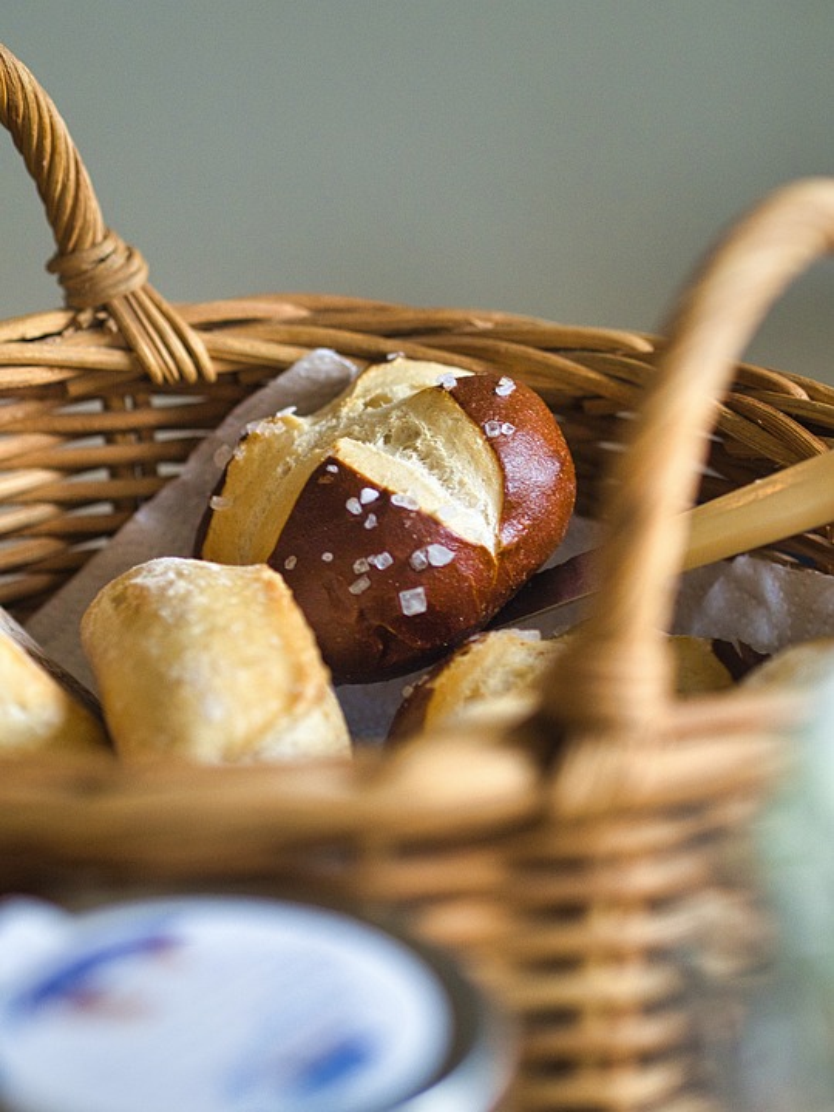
- farther of the spot at pixel column 650, row 956 and the crusty bread roll located at column 399, row 510: the crusty bread roll located at column 399, row 510
- Euclidean distance the crusty bread roll located at column 399, row 510 to the spot at pixel column 359, row 528: 0.4 inches
- the spot at pixel column 108, row 456 depth from viewpoint: 18.2 inches
- the spot at pixel column 359, row 528 z-depth: 15.3 inches
- the spot at pixel column 325, row 739 depth: 13.0 inches
- distance between the spot at pixel column 108, row 456 and the spot at pixel column 650, row 956: 9.0 inches
